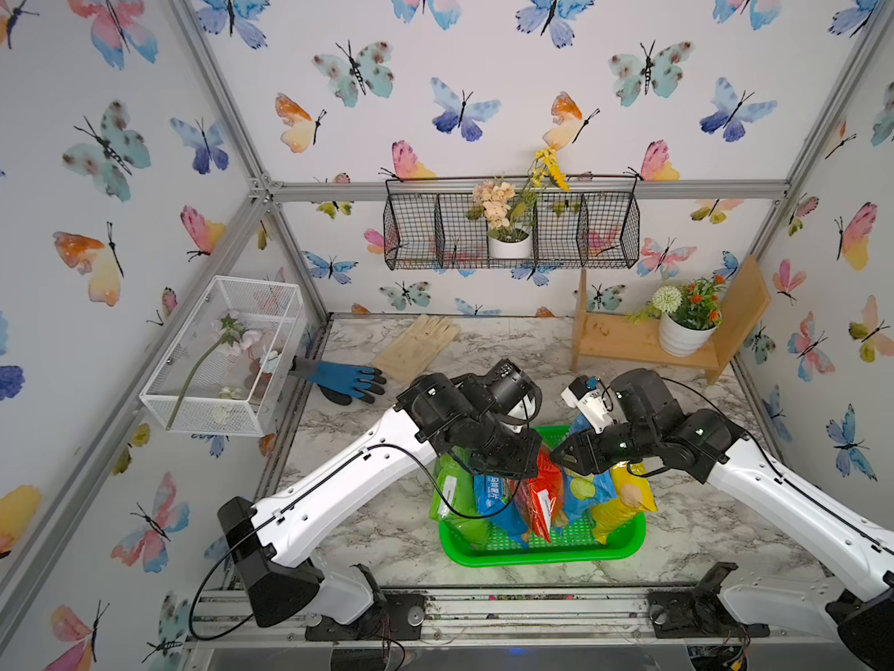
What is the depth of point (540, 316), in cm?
125.1
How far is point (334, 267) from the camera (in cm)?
114.6
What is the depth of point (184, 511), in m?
0.749
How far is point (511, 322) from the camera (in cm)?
122.9
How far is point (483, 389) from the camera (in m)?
0.517
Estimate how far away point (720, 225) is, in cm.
104.9
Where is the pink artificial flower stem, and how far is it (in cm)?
(227, 333), 75.4 cm
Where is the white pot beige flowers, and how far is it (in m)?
(509, 231), 0.914 m
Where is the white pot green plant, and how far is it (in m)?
(689, 314), 0.978 m
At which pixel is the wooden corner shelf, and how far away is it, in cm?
(597, 334), 109.4 cm
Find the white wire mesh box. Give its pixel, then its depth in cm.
(224, 371), 74.0 cm
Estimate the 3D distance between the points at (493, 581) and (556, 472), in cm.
27.1
